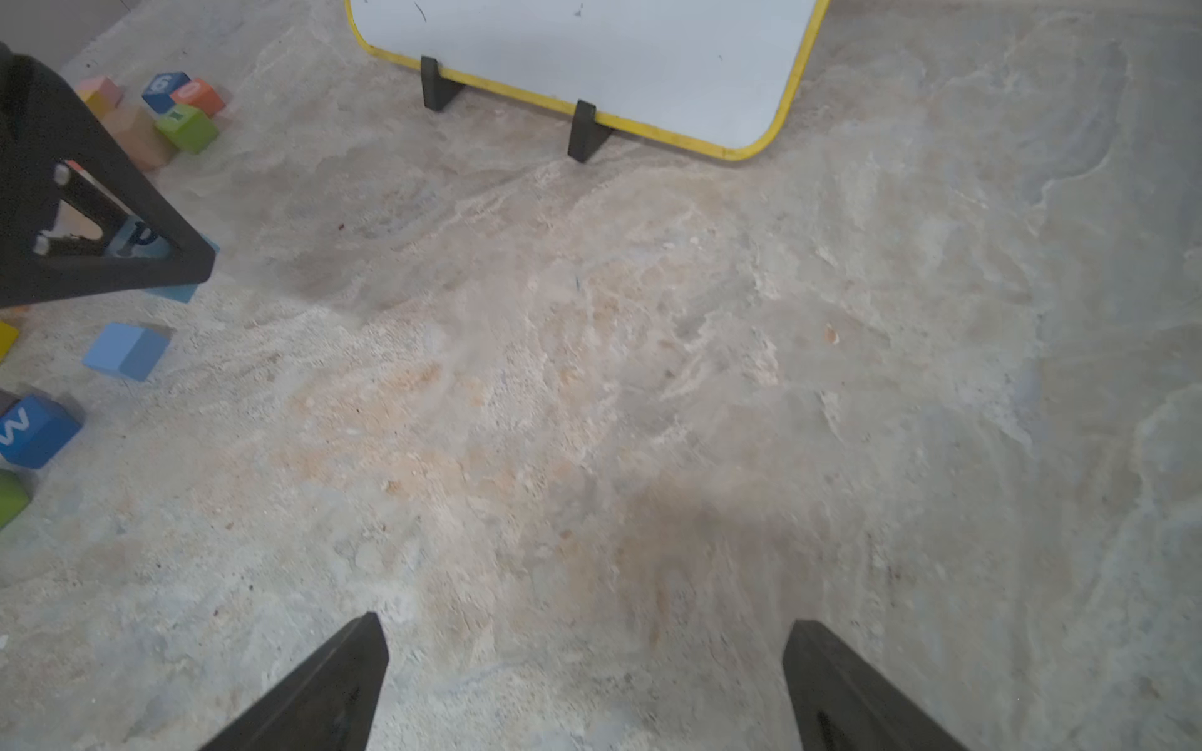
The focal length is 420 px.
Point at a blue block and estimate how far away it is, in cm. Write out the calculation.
Position in the image: (127, 350)
Endpoints: (116, 377), (134, 326)
Size in the image = sqrt((134 - 116)^2 + (377 - 326)^2) = 54 px
Real size: about 3.2 cm
Distance = focal length * real size / size in the image = 420 * 3.2 / 54 = 24.9 cm
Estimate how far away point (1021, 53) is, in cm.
29.5
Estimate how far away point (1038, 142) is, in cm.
26.2
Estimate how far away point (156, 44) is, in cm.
45.6
